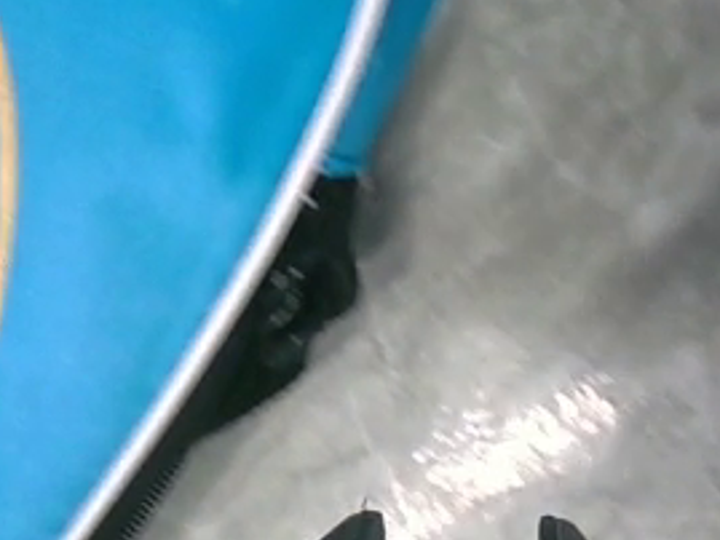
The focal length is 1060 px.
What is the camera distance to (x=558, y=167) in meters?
0.178

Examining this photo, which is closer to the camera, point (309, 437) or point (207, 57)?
point (207, 57)

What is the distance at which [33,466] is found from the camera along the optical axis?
0.597 ft

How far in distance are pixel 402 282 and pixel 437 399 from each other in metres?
0.023

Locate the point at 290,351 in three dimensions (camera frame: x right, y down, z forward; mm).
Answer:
(-11, 14, 177)

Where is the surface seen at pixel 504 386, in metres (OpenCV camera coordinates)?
(0.027, 0.021, 0.191)

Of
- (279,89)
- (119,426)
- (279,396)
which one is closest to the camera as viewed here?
(279,89)

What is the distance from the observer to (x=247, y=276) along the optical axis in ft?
0.537

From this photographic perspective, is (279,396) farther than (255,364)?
Yes

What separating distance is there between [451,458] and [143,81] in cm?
8.8

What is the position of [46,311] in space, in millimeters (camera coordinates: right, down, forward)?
(-48, 7, 172)

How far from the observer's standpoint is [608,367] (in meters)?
0.185

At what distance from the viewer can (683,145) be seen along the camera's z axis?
6.75 inches

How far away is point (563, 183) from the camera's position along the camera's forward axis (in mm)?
178

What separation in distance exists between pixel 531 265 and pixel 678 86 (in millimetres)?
39

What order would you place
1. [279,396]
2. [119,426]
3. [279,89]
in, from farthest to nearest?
[279,396] > [119,426] > [279,89]

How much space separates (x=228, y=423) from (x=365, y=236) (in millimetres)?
46

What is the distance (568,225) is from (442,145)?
0.025m

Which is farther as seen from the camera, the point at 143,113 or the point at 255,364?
the point at 255,364

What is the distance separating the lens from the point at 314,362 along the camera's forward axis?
20.0 centimetres

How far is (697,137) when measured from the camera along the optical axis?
17.1 cm

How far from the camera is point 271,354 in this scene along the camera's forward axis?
0.583ft

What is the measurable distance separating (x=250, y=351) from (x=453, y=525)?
0.056 m
